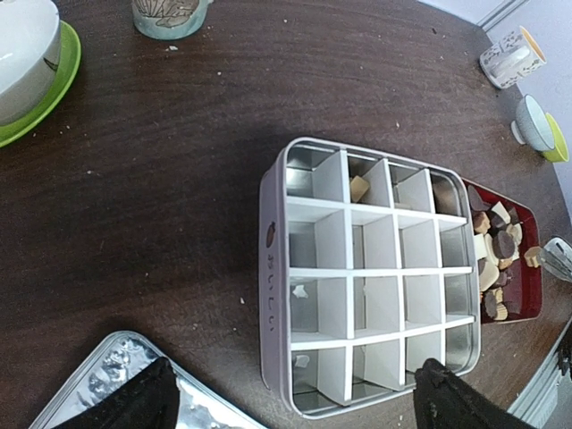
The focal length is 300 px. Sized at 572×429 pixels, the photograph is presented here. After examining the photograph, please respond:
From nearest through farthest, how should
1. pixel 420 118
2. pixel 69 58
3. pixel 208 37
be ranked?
pixel 69 58 < pixel 208 37 < pixel 420 118

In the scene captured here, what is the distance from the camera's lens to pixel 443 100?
14.59 inches

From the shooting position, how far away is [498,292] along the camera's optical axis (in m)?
0.297

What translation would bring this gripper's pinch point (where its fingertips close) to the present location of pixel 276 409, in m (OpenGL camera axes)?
(-0.014, -0.090, -0.108)

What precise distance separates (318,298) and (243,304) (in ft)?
0.190

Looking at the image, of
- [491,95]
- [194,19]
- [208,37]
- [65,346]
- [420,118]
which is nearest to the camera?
[65,346]

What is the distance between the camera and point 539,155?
48.6cm

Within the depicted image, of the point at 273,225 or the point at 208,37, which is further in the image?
the point at 208,37

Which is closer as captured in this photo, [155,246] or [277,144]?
[155,246]

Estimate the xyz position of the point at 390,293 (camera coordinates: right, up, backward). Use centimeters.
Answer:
(7.2, -5.2, -21.4)

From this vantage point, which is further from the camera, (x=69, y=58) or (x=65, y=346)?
(x=69, y=58)

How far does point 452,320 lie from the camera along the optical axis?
222 mm

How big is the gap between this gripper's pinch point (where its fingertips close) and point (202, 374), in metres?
0.129

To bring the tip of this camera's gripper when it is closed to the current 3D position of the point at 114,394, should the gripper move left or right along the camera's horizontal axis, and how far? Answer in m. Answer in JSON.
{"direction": "left", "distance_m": 0.050}

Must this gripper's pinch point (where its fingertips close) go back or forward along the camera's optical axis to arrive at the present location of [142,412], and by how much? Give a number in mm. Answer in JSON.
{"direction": "back", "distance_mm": 26}

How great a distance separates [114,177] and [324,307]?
18.6cm

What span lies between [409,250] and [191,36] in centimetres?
29.6

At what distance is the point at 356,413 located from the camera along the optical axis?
0.729ft

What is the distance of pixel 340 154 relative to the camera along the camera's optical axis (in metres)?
0.215

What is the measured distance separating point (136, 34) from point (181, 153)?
5.77 inches

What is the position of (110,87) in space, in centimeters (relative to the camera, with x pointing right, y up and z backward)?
(-15.8, 11.8, -20.9)

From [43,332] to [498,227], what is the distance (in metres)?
0.465

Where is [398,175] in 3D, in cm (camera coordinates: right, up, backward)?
(9.5, 4.3, -26.0)

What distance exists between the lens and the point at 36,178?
0.172 meters

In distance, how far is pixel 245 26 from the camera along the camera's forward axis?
27.5 centimetres

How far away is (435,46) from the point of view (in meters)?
0.413

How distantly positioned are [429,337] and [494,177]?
0.293 metres
